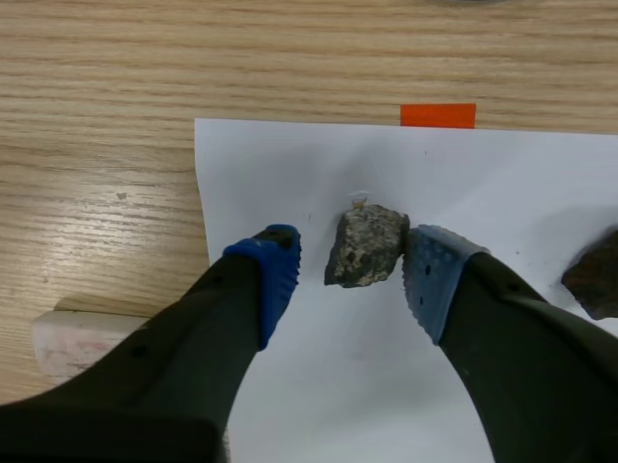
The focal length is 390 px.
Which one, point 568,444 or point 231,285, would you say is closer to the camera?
point 568,444

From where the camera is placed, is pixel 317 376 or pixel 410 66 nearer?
pixel 410 66

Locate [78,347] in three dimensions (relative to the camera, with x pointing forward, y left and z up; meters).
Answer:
(0.151, 0.090, -0.045)

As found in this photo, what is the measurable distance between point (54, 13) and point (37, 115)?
0.032 m

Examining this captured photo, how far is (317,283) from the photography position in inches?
5.43

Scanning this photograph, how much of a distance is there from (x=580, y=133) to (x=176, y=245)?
130mm

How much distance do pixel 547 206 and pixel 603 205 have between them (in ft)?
0.050

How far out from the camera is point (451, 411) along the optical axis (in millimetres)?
157

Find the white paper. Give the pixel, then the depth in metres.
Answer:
(315, 407), 0.166 metres

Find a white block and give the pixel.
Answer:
(81, 343)

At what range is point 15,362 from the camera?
0.179 metres

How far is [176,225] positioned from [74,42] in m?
0.062

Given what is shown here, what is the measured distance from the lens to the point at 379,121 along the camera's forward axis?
4.41 inches

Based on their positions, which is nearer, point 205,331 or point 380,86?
point 205,331

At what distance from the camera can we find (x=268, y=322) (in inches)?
4.70

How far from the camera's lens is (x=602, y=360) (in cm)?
6.6

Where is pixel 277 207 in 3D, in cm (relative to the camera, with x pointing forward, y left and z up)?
(12.7, 1.0, 0.8)

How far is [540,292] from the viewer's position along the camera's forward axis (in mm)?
128

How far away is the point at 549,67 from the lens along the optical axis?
0.330ft
